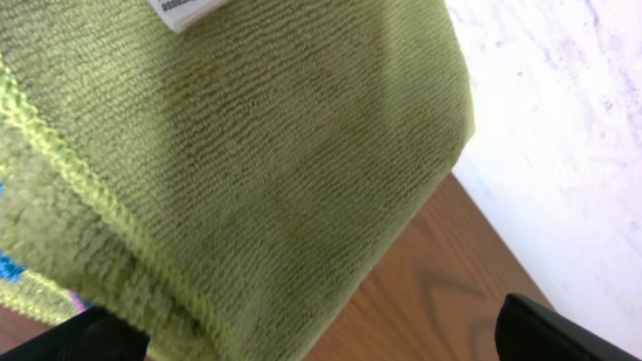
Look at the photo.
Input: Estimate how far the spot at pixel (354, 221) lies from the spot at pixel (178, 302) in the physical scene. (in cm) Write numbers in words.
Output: six centimetres
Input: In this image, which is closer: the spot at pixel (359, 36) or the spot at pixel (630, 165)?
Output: the spot at pixel (359, 36)
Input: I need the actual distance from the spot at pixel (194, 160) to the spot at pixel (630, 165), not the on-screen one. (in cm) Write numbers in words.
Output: thirty-four centimetres
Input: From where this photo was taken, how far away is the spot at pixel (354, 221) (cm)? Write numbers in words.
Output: twelve centimetres
